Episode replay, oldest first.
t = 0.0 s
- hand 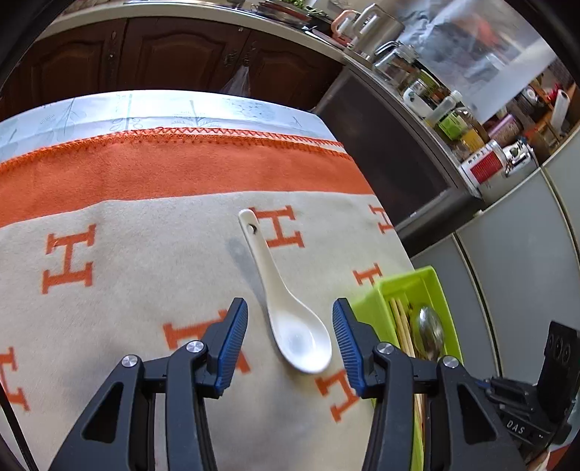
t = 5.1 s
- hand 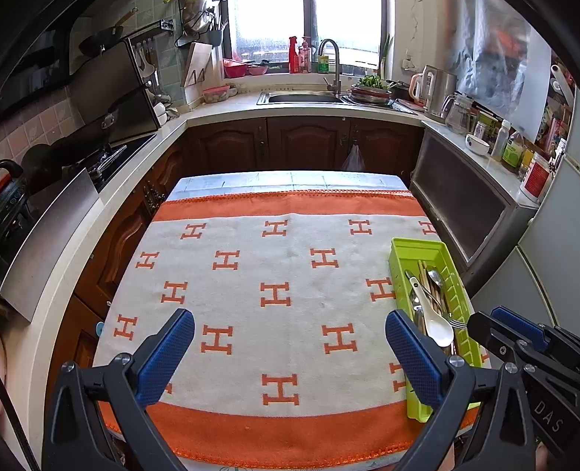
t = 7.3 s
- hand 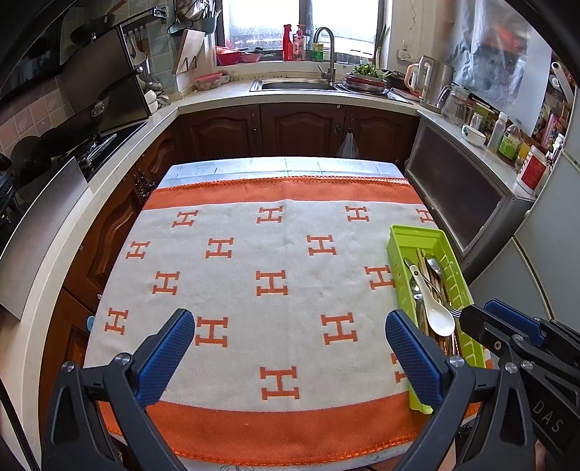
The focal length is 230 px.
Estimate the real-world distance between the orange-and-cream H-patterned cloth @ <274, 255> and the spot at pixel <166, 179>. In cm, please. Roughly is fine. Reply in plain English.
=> The Euclidean distance from the orange-and-cream H-patterned cloth @ <274, 255> to the spot at pixel <166, 179> measures 40 cm.
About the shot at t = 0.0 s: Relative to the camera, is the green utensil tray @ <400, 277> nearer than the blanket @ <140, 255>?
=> no
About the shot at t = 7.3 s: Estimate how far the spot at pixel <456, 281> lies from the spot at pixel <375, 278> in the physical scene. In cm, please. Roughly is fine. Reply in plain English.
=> Taking depth into account, the spot at pixel <375, 278> and the spot at pixel <456, 281> are 15 cm apart.
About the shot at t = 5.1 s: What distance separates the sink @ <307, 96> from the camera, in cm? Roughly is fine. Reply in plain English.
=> The sink @ <307, 96> sits 109 cm from the camera.
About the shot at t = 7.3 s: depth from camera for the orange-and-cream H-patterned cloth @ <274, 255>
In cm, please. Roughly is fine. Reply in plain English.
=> Relative to the camera, the orange-and-cream H-patterned cloth @ <274, 255> sits at a depth of 37 cm.
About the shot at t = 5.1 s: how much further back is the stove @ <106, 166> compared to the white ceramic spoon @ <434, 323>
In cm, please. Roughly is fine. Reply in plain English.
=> The stove @ <106, 166> sits deeper in the scene than the white ceramic spoon @ <434, 323>, by 26 cm.
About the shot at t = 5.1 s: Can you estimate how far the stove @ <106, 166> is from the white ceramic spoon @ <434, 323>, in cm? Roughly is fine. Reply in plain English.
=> The distance separating the white ceramic spoon @ <434, 323> and the stove @ <106, 166> is roughly 92 cm.
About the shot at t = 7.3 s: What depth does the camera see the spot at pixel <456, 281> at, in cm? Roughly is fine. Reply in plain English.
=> The range from the camera to the spot at pixel <456, 281> is 30 cm.
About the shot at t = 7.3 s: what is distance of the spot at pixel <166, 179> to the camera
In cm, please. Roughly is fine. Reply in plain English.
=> The depth of the spot at pixel <166, 179> is 54 cm.
